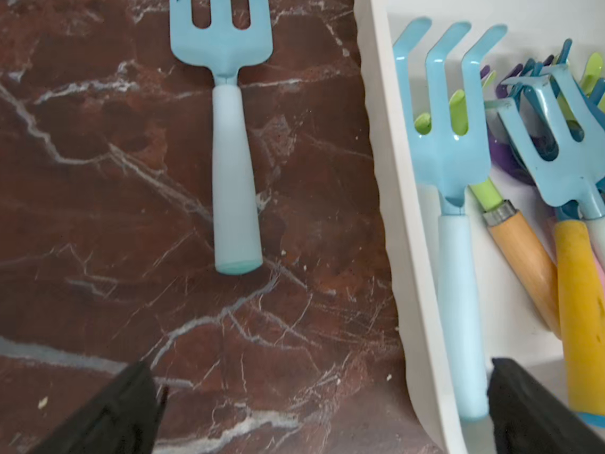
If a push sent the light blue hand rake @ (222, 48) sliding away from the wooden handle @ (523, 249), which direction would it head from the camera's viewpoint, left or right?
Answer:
left
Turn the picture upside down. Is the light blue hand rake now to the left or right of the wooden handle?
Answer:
right
